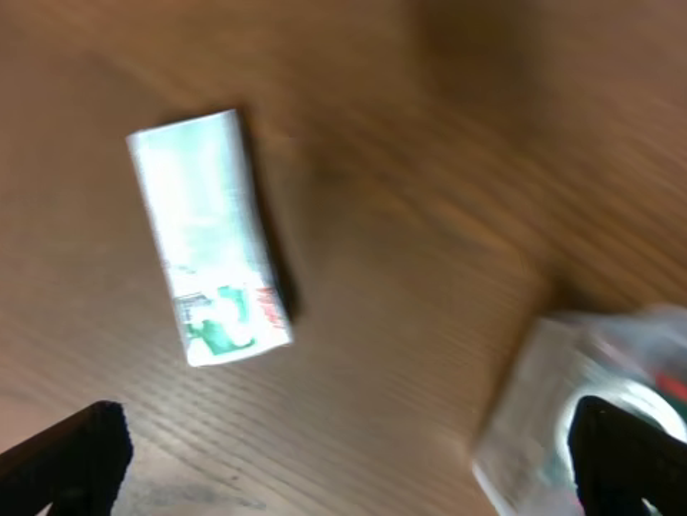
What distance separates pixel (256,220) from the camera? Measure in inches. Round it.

10 in or so.

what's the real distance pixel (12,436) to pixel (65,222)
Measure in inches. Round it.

It comes to 5 in.

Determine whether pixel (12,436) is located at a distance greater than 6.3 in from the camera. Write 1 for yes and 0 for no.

1

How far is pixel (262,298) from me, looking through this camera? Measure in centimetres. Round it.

Pixel (262,298) sits about 23 cm away.

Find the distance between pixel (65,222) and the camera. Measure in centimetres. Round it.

It's 25 cm away.

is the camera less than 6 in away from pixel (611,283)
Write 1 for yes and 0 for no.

0

